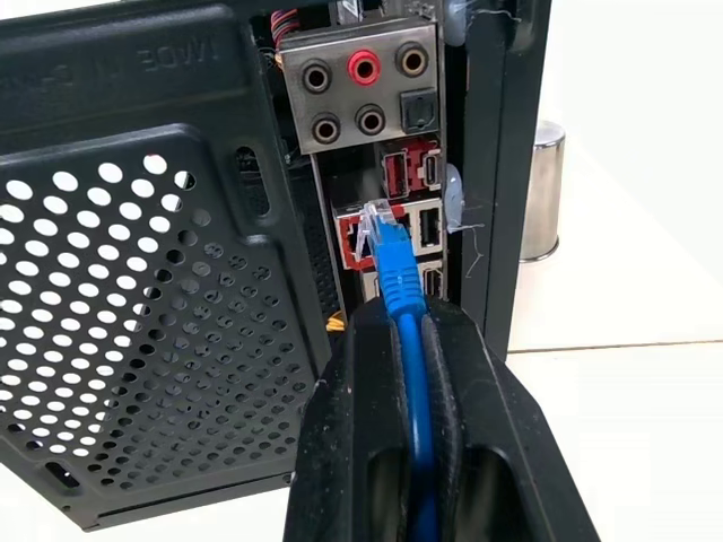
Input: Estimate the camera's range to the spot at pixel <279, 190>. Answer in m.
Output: 0.11 m
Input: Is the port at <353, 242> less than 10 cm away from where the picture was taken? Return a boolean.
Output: False
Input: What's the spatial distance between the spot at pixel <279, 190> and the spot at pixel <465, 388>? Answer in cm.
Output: 7 cm
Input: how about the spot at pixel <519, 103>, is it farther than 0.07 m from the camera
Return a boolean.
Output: True
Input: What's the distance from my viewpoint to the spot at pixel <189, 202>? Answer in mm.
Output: 111 mm
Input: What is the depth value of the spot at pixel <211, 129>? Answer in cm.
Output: 10 cm
